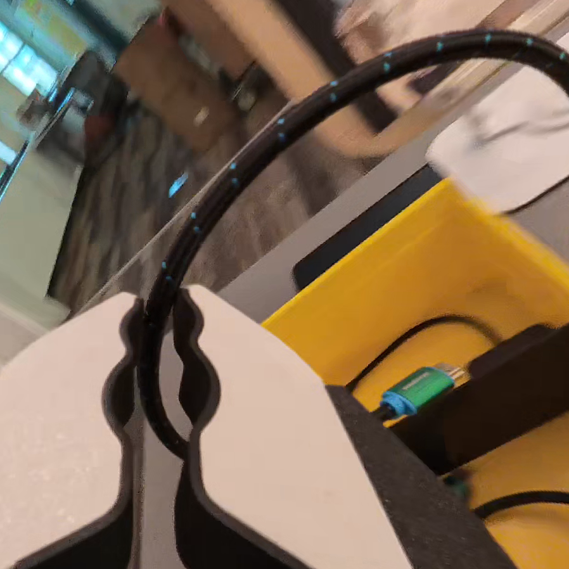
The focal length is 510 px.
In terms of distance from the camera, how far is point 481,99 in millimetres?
627

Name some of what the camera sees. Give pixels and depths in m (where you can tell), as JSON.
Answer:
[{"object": "black braided hdmi cable", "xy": [278, 130]}, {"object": "green plug", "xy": [422, 386], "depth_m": 0.344}, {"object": "black box", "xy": [509, 386], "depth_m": 0.346}]

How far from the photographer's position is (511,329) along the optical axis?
43.5cm

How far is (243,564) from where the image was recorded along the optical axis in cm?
6.5

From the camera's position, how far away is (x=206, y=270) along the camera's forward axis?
7.991 feet

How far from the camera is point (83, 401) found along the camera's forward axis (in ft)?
0.27

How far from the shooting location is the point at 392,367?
1.561 feet

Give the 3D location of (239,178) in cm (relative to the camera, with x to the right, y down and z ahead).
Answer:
(-1.2, -2.4, 12.1)

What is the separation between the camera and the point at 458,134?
61.1cm

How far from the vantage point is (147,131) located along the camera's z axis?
4.92 m
